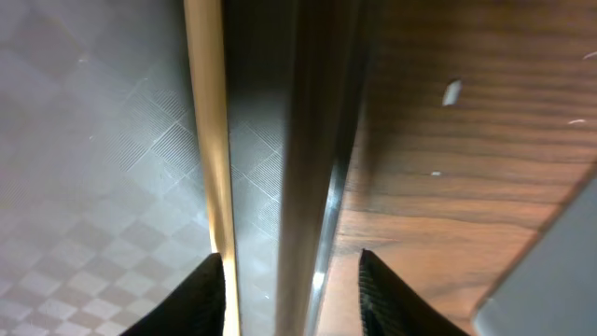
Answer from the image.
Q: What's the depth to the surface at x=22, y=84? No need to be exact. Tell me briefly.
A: Measured from the camera, the surface at x=22, y=84 is 0.07 meters away.
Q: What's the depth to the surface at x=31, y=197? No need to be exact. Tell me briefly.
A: Measured from the camera, the surface at x=31, y=197 is 0.09 meters away.
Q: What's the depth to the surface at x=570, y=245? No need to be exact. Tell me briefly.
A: Measured from the camera, the surface at x=570, y=245 is 0.11 meters away.
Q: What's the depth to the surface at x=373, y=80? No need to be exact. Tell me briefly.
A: Measured from the camera, the surface at x=373, y=80 is 0.08 meters away.
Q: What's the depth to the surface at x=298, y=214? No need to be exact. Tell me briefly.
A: Measured from the camera, the surface at x=298, y=214 is 0.10 meters away.
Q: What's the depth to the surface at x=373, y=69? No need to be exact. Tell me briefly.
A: Measured from the camera, the surface at x=373, y=69 is 0.08 meters away.
